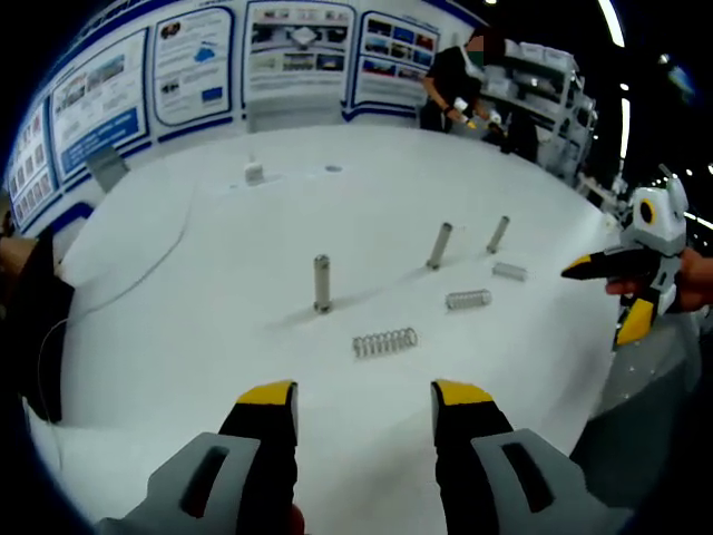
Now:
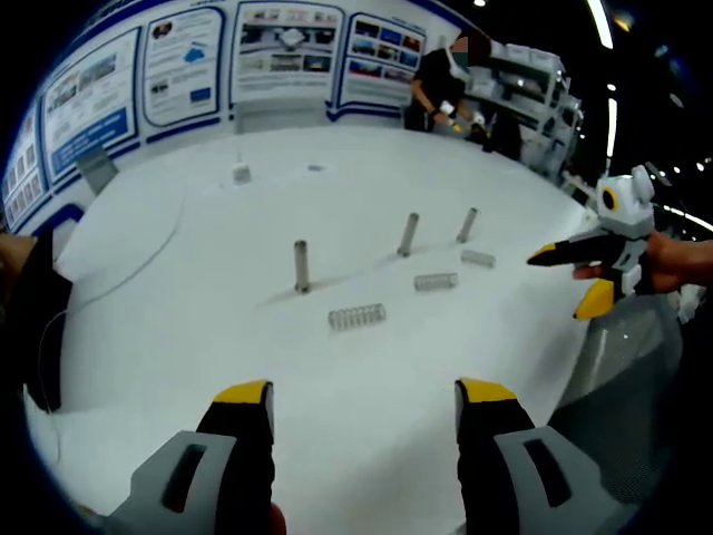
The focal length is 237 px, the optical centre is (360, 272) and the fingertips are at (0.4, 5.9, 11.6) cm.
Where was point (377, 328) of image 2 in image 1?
[408, 355]
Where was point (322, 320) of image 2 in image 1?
[346, 346]
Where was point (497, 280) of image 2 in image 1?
[530, 296]
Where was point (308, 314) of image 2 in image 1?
[330, 339]
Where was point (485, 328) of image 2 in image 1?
[519, 350]
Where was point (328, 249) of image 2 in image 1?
[349, 260]
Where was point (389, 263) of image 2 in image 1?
[417, 277]
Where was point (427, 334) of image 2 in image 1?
[461, 361]
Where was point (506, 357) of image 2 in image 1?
[539, 380]
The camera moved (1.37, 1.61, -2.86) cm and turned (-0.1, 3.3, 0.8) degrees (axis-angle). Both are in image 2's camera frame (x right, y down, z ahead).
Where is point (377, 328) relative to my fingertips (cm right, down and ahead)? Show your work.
In image 1: (408, 355)
Lens distortion: too large to triangulate
Depth ~ 21.8 cm
Right of the camera = (x - centre x) * depth / focal length = (377 - 360) * 21.8 / 237 = 1.6 cm
Down from the camera = (y - centre y) * depth / focal length = (328 - 272) * 21.8 / 237 = 5.2 cm
From the fingertips = (right, down, depth) - fingertips = (1.6, 5.2, 21.8) - (0.4, 5.9, 11.6) = (1.2, -0.7, 10.2) cm
Between the fingers? no
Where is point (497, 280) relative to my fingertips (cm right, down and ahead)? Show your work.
In image 1: (530, 296)
Lens distortion: too large to triangulate
Depth ~ 29.4 cm
Right of the camera ~ 19.3 cm
Down from the camera ~ 1.1 cm
From the fingertips = (right, down, depth) - fingertips = (19.3, 1.1, 29.4) - (0.4, 5.9, 11.6) = (18.9, -4.8, 17.8) cm
Between the fingers? no
